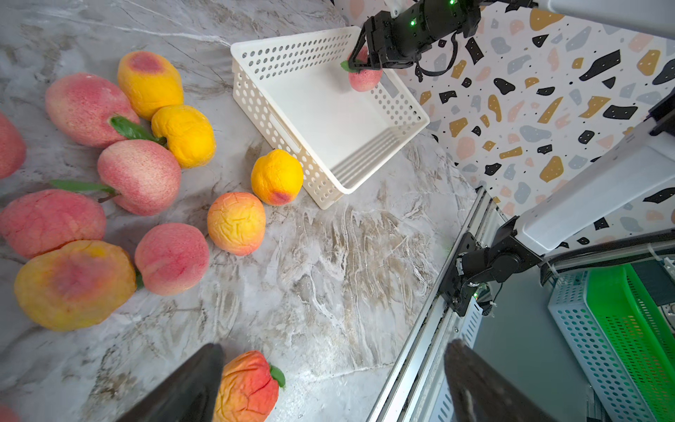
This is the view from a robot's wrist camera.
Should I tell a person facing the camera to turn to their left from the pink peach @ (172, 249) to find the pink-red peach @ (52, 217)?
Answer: No.
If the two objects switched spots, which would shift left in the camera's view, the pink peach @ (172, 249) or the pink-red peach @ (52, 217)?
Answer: The pink peach.
